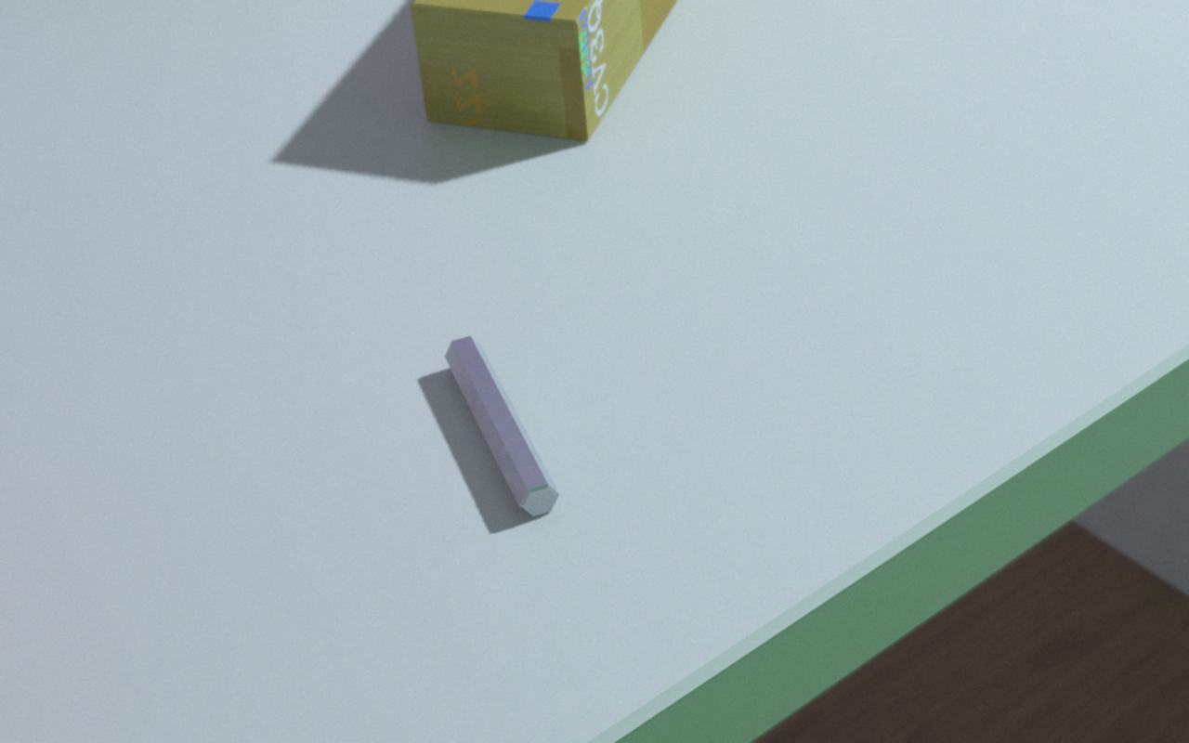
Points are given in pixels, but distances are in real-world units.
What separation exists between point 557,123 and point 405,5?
95 mm

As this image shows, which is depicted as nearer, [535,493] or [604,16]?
[535,493]

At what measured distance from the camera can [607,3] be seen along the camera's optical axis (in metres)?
0.530

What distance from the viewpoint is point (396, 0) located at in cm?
60.5

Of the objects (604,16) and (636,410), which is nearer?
(636,410)

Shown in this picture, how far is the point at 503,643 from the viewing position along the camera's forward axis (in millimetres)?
393

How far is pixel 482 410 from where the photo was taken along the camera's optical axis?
0.439 meters

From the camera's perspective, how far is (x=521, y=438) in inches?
16.89

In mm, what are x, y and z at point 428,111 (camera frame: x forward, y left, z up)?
(545, 45, 71)

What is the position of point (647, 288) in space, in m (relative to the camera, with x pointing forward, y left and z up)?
(0.481, -0.013, 0.020)

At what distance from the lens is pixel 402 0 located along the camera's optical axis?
0.605 meters

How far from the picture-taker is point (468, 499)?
42.7 cm

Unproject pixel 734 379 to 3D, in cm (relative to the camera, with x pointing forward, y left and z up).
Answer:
(45.2, -3.2, -0.2)

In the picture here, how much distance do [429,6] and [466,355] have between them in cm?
11.7

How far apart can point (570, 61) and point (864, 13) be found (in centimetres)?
10.5

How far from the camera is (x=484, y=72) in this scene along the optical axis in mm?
531

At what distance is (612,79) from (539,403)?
0.424 ft

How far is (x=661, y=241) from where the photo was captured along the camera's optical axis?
1.628 feet

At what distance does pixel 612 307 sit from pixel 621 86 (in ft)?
0.327

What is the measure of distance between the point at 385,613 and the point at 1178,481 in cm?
100.5

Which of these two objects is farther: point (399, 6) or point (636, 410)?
point (399, 6)

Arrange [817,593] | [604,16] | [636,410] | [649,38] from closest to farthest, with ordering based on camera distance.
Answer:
[817,593] → [636,410] → [604,16] → [649,38]

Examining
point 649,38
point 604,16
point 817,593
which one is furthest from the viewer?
point 649,38
